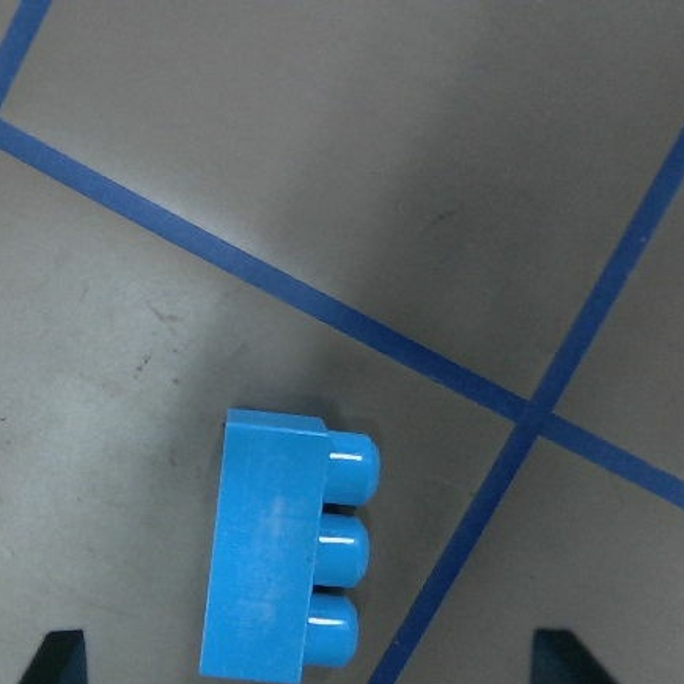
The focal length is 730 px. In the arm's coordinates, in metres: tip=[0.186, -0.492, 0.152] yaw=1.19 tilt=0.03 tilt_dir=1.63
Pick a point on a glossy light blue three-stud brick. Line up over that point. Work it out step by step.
Glossy light blue three-stud brick: pixel (279, 551)
Going straight down, the gripper lands at: (286, 513)
Error right in the picture ~ -0.003 m
Error up in the picture ~ -0.014 m
Picture right, in the arm's axes = (cos(yaw), sin(yaw)) = (cos(1.19), sin(1.19)) = (0.372, 0.928)
Picture up, in the arm's axes = (-sin(yaw), cos(yaw)) = (-0.928, 0.372)
Move = error right * picture right + error up * picture up = -0.003 * (0.372, 0.928) + (-0.014) * (-0.928, 0.372) = (0.012, -0.008) m
New position = tip + move = (0.186, -0.492) + (0.012, -0.008) = (0.198, -0.500) m
Distance to move = sqrt(0.012**2 + (-0.008)**2) = 0.014 m
Lined up before moving (within 0.02 m)? 0.014 < 0.02, so yes
